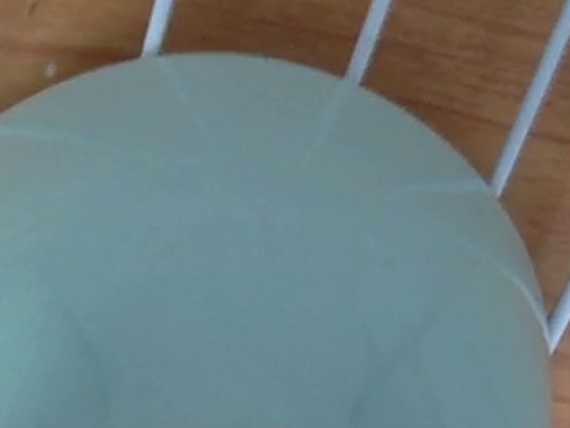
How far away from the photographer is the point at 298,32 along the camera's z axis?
5.67 inches

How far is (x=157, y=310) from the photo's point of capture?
93 millimetres

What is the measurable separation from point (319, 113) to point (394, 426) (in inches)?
1.93

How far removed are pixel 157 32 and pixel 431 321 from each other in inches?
2.67

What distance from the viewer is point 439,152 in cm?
13.3

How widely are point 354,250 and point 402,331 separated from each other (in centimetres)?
1.2

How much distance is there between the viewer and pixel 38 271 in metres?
0.098

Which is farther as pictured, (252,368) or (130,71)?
(130,71)

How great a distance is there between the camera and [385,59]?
0.147 metres

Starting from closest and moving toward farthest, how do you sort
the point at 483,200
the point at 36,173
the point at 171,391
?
the point at 171,391
the point at 36,173
the point at 483,200

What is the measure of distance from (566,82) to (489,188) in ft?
0.073

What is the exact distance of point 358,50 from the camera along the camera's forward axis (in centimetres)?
14.2

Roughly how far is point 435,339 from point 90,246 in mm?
46

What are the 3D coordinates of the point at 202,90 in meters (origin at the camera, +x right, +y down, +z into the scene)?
(-0.012, -0.018, 0.122)

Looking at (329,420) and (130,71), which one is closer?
(329,420)

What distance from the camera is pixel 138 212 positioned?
102 mm

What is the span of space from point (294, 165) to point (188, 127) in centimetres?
1.6

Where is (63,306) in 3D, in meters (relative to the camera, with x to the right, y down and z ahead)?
(-0.026, 0.011, 0.094)

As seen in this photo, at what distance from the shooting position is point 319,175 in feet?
0.368

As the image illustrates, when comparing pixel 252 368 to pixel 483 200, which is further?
pixel 483 200

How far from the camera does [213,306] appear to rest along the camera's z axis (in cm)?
9.4

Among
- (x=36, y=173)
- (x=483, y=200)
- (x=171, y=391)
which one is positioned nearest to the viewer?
(x=171, y=391)

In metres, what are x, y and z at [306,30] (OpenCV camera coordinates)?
(0.003, -0.031, 0.144)
